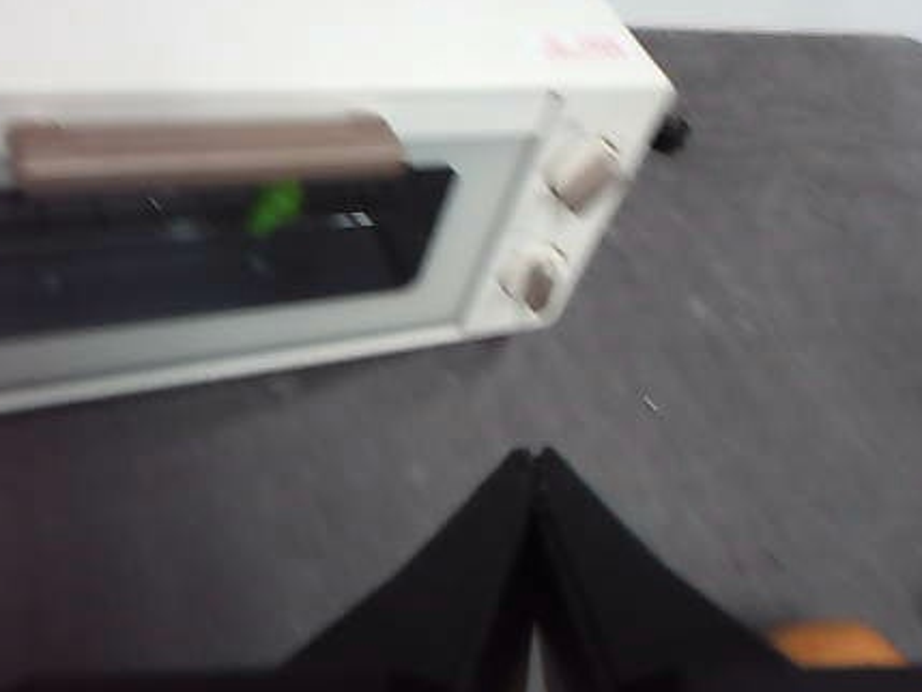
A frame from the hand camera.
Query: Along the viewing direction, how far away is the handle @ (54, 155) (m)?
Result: About 0.317 m
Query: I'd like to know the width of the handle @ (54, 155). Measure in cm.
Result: About 2.2 cm
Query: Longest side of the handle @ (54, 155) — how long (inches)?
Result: About 5.2 in
